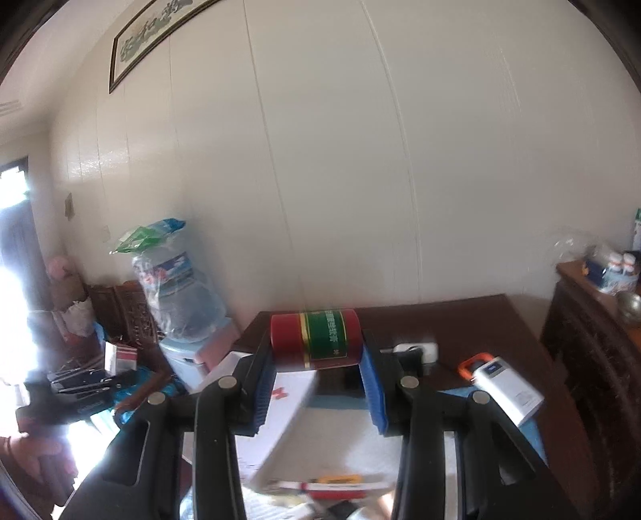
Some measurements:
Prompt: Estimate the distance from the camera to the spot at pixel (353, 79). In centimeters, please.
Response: Approximately 53 cm

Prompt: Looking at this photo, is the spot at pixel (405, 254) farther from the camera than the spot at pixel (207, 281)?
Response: No

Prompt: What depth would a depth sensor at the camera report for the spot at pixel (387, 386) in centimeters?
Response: Approximately 8 cm

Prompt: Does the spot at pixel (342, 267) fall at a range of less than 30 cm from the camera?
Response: No

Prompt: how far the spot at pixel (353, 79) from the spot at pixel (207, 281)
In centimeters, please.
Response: Approximately 82 cm

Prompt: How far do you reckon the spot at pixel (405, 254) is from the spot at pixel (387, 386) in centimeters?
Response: Approximately 66 cm

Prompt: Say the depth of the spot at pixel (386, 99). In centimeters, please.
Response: Approximately 54 cm

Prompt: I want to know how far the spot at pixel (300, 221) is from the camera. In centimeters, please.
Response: Approximately 74 cm

